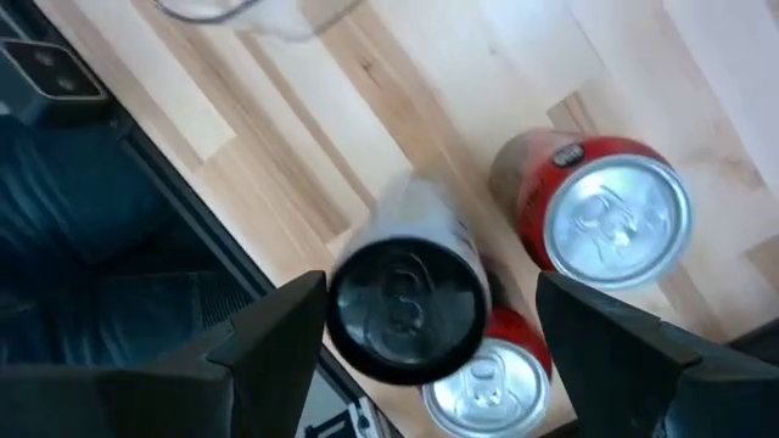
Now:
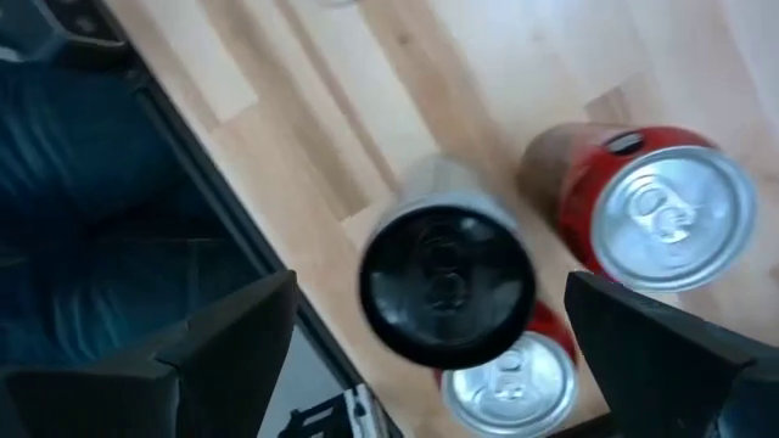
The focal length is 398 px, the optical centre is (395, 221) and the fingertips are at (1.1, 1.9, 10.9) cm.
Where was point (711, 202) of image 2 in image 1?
[654, 205]
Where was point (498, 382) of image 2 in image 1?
[475, 389]
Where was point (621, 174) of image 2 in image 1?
[565, 186]
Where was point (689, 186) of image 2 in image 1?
[632, 192]
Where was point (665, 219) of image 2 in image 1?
[611, 224]
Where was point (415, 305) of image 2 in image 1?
[380, 329]
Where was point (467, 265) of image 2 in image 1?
[425, 289]
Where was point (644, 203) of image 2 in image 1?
[590, 211]
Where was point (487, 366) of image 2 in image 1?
[461, 376]
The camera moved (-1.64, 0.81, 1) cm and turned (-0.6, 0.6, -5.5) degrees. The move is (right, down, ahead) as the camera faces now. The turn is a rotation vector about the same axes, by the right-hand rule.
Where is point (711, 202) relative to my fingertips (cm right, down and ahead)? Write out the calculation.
Same point in image 1: (654, 205)
Lens distortion: small
Corrected for the turn = (654, 205) rotated by (0.6, -0.6, 5.5) degrees = (649, 225)
Disparity in x = 649 - 711 = -62 px
Pixels from centre = 649 - 395 = 254 px
Depth = (focal length * move right - pixels from centre * move ahead) / disparity = (398 * (-1.64) - 254 * 1) / (-62) = (-652.72 - 254) / (-62) = -906.72 / (-62) = 14.6 cm
Right of the camera ≈ 11.8 cm
Down from the camera ≈ -0.7 cm
From the fingertips = (right, down, depth) - fingertips = (11.8, -0.7, 14.6) - (1.1, 1.9, 10.9) = (10.7, -2.6, 3.7) cm
Would the fingertips close on that exact spot? no
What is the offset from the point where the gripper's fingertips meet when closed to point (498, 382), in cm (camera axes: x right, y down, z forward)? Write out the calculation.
Same point in image 1: (475, 389)
Lens distortion: small
Corrected for the turn = (475, 389) rotated by (0.6, -0.6, 5.5) degrees = (454, 390)
Disparity in x = 454 - 498 = -44 px
Pixels from centre = 454 - 395 = 59 px
Depth = (focal length * move right - pixels from centre * move ahead) / disparity = (398 * (-1.64) - 59 * 1) / (-44) = (-652.72 - 59) / (-44) = -711.72 / (-44) = 16.2 cm
Right of the camera = (x - centre x) * depth / focal length = (498 - 395) * 16.2 / 398 = 4.2 cm
Down from the camera = (y - centre y) * depth / focal length = (382 - 221) * 16.2 / 398 = 6.6 cm
From the fingertips = (right, down, depth) - fingertips = (4.2, 6.6, 16.2) - (1.1, 1.9, 10.9) = (3.1, 4.7, 5.3) cm
Would the fingertips close on that exact spot? no
